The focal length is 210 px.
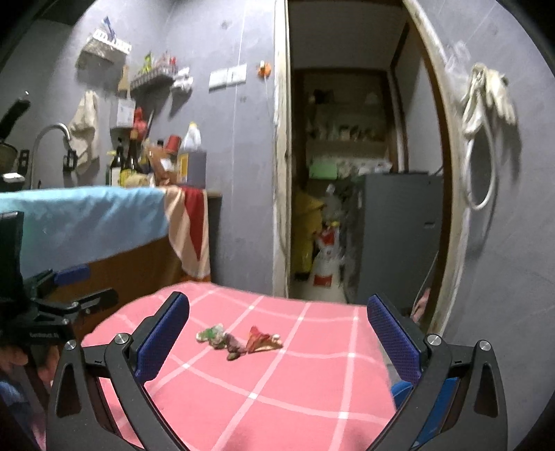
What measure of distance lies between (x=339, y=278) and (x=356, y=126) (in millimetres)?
1402

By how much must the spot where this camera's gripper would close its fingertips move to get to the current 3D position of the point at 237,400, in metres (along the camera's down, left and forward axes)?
(0.158, 0.045, 0.055)

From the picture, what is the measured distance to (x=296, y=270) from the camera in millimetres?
1737

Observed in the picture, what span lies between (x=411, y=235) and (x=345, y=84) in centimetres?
166.4

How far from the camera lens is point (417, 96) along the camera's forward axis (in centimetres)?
106.1

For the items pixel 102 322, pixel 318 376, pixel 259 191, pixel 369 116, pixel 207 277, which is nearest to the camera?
pixel 318 376

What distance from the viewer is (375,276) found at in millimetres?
1039

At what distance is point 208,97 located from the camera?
2.426ft

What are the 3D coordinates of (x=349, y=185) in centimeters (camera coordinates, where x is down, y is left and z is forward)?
(-33.6, -54.9, 149.1)

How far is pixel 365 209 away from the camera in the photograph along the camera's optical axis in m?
0.998

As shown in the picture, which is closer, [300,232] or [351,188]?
[351,188]

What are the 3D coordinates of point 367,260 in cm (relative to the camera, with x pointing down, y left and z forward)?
(15.3, -48.3, 103.4)

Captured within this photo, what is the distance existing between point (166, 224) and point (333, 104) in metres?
1.950

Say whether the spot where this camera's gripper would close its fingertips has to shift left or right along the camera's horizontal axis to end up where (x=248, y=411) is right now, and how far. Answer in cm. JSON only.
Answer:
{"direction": "left", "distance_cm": 3.0}

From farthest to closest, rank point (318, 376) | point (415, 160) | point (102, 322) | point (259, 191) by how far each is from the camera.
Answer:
point (415, 160), point (259, 191), point (102, 322), point (318, 376)

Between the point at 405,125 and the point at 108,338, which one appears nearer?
the point at 108,338

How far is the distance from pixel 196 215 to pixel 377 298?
1.949 feet

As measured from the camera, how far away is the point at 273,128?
709 millimetres

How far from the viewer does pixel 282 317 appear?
1.276 feet

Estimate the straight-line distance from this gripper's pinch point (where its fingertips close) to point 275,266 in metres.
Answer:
0.669

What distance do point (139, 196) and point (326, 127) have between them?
185.9 centimetres

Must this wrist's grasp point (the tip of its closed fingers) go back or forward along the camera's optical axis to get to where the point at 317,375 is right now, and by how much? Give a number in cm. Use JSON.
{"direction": "forward", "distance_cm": 9.5}

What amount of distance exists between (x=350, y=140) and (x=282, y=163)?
55.00 inches

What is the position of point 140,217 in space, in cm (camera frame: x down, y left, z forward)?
(-3.1, 30.0, 40.6)

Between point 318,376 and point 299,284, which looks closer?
point 318,376

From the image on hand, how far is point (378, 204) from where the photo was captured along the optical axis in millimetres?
980

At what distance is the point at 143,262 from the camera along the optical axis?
427 millimetres
